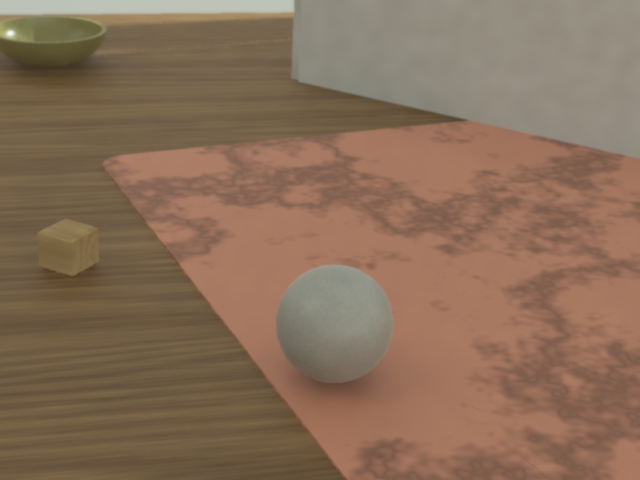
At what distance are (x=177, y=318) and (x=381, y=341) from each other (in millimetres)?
99

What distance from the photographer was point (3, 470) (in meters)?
0.374

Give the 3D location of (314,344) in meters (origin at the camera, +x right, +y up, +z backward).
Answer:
(-0.002, -0.036, -0.409)

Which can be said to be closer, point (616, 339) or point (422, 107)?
point (616, 339)

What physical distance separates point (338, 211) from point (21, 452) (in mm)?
243

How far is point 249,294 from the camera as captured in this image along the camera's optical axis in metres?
0.496

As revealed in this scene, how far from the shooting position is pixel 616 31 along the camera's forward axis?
0.665m

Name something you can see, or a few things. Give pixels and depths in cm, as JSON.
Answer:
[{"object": "block", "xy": [68, 247], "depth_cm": 49.9}, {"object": "bowl", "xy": [50, 33], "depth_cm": 85.0}]

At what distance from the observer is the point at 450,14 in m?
0.720

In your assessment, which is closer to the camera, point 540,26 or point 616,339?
point 616,339

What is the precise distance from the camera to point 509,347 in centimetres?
46.3

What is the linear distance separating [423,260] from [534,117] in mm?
210

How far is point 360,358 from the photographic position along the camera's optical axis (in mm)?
412

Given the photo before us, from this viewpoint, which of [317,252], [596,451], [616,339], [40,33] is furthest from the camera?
[40,33]

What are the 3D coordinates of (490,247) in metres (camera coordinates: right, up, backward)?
(0.080, -0.004, -0.553)

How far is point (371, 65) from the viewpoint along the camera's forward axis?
0.763 metres

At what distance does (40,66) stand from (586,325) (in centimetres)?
46.9

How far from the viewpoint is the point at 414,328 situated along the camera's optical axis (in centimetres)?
47.4
